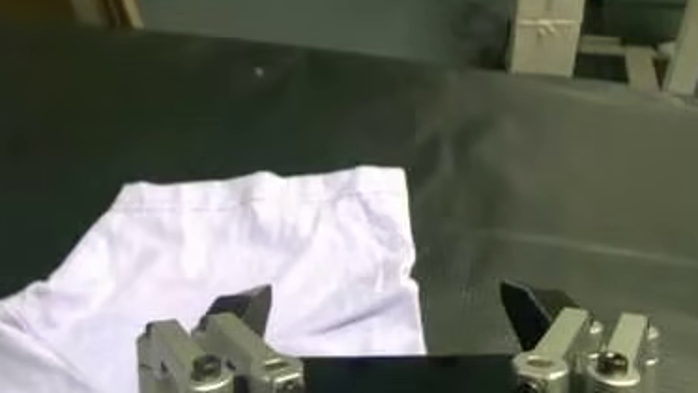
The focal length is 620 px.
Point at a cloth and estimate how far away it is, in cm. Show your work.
Location: (195, 242)
Opposite edges: (16, 326), (411, 239)
Size in the image = sqrt((411 - 16)^2 + (326 - 239)^2) = 404 px
Actual size ≈ 17.9 cm
Depth = focal length * actual size / size in the image = 620 * 17.9 / 404 = 27.5 cm
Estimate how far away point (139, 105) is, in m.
0.39
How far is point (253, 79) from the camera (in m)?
0.40
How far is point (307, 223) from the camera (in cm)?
30.2
